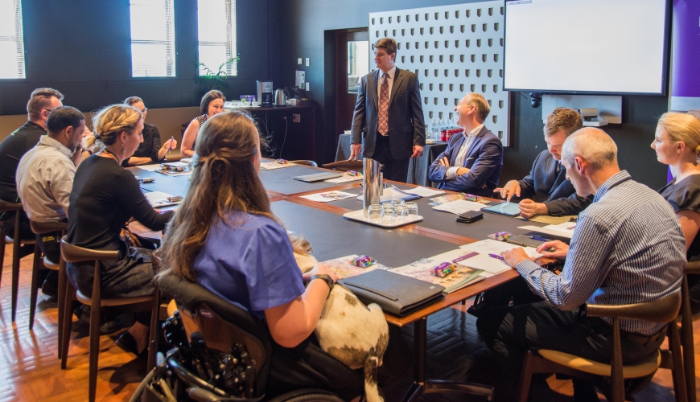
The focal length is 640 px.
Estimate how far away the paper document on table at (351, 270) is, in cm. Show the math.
Edge pixels: (323, 261), (388, 267)
Physical size ~ 24.2 cm
Size in pixels = sqrt((388 - 323)**2 + (267 - 261)**2) = 65 px
Depth = focal length * physical size / size in pixels = 640 * 24.2 / 65 = 238.3 cm
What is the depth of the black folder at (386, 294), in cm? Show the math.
Edge pixels: (340, 279), (430, 304)
Physical size ~ 29.8 cm
Size in pixels = sqrt((430 - 340)**2 + (304 - 279)**2) = 93 px
Depth = focal length * physical size / size in pixels = 640 * 29.8 / 93 = 205.1 cm
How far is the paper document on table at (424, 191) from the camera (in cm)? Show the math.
Edge pixels: (403, 190), (445, 192)
Physical size ~ 24.8 cm
Size in pixels = sqrt((445 - 403)**2 + (192 - 190)**2) = 42 px
Depth = focal length * physical size / size in pixels = 640 * 24.8 / 42 = 377.9 cm
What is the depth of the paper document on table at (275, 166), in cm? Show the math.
Edge pixels: (260, 166), (295, 163)
Physical size ~ 27.5 cm
Size in pixels = sqrt((295 - 260)**2 + (166 - 163)**2) = 35 px
Depth = focal length * physical size / size in pixels = 640 * 27.5 / 35 = 502.9 cm
